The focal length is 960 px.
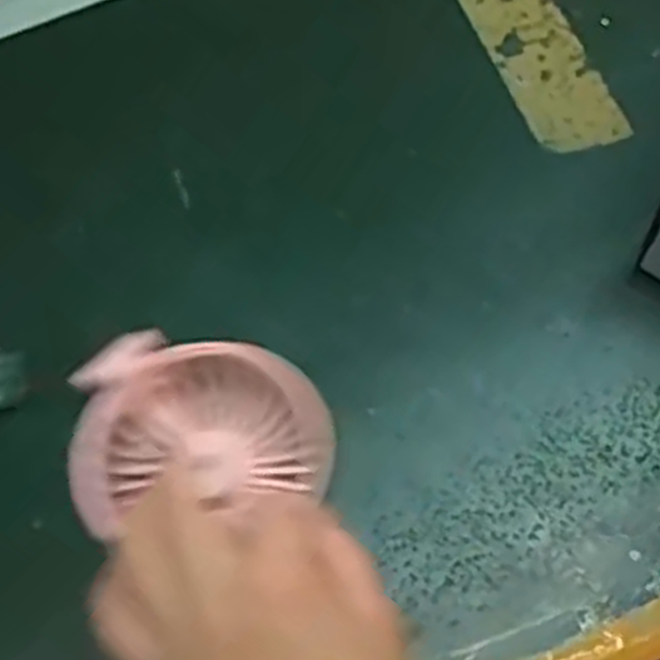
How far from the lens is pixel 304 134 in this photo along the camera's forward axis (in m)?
0.460

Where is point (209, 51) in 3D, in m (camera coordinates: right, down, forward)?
(-0.059, -0.137, 0.481)

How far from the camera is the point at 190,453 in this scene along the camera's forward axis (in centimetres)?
38.6

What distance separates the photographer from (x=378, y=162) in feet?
1.480

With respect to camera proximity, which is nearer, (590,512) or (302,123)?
(590,512)

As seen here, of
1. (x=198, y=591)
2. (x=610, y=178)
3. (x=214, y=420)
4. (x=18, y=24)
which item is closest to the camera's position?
(x=198, y=591)

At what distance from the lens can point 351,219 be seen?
436 mm

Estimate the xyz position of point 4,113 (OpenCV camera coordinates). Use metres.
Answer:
(-0.157, -0.105, 0.480)

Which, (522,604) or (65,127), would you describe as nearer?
(522,604)

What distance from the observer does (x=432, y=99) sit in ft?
1.527

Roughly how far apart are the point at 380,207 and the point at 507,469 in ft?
0.437

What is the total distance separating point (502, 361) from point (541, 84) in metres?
0.148

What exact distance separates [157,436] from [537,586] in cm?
16.4

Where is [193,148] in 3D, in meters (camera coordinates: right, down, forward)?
(-0.064, -0.086, 0.461)

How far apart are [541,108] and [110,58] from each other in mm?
213

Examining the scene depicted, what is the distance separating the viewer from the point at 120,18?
497 millimetres

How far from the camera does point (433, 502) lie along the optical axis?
0.385m

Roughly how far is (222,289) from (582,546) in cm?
18.9

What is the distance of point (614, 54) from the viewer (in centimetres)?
46.7

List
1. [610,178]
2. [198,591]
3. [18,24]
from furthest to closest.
[18,24]
[610,178]
[198,591]

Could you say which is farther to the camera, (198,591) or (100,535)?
(100,535)

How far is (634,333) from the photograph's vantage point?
1.340ft

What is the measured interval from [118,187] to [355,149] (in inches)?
4.43
